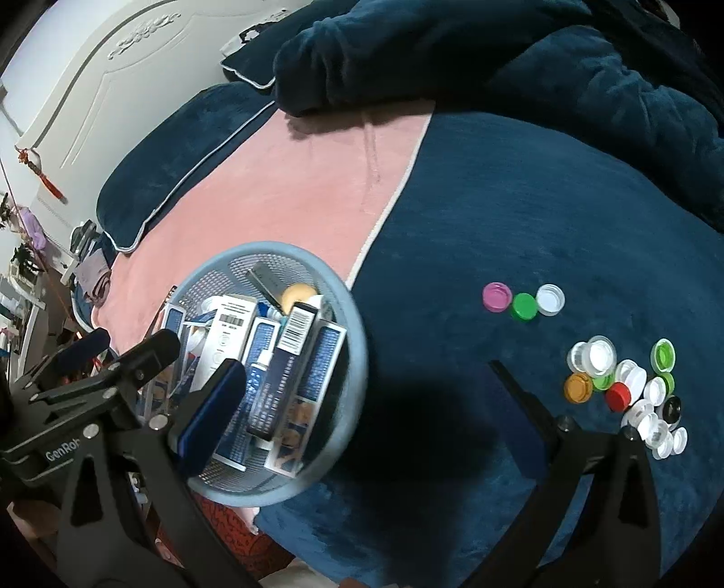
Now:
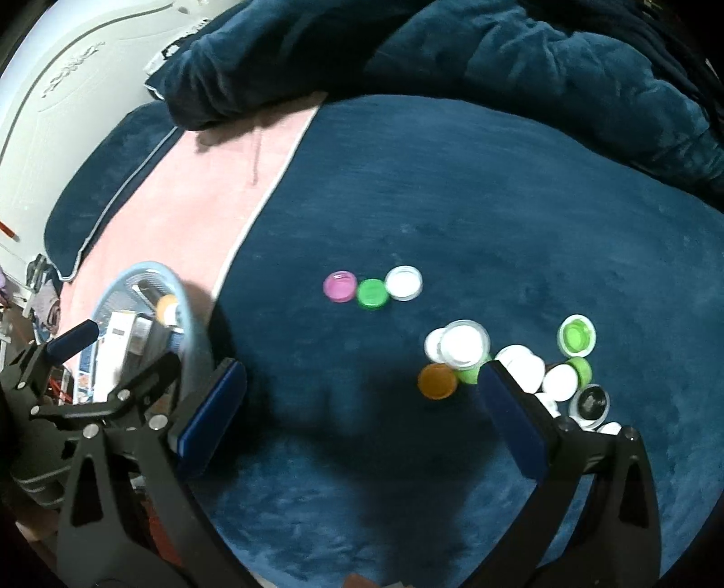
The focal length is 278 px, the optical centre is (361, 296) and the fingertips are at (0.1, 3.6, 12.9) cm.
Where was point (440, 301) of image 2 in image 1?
[575, 319]
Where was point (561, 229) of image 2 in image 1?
[654, 268]
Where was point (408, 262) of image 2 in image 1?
[551, 281]
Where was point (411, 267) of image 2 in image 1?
[555, 286]
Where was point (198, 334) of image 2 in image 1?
[363, 333]
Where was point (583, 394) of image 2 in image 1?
[667, 402]
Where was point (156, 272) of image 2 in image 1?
[287, 255]
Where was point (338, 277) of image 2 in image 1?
[494, 288]
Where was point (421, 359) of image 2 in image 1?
[565, 368]
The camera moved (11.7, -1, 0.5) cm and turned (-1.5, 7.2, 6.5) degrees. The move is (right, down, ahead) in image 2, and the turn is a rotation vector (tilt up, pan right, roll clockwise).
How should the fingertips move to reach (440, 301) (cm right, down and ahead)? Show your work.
In image 1: (575, 319)
Lens distortion: too large to triangulate
Estimated depth ≈ 23.4 cm
Right of the camera ≈ 6.8 cm
Down from the camera ≈ 0.4 cm
Offset = (right, down, depth) - fingertips = (6.8, 0.4, 23.4) - (0.1, 3.6, 12.9) = (6.7, -3.2, 10.5) cm
Between the fingers? no
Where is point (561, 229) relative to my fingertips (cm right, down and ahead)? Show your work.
In image 1: (654, 268)
Lens distortion: too large to triangulate
Estimated depth ≈ 22.8 cm
Right of the camera ≈ 20.9 cm
Down from the camera ≈ -6.9 cm
Offset = (right, down, depth) - fingertips = (20.9, -6.9, 22.8) - (0.1, 3.6, 12.9) = (20.8, -10.5, 9.9) cm
Between the fingers? no
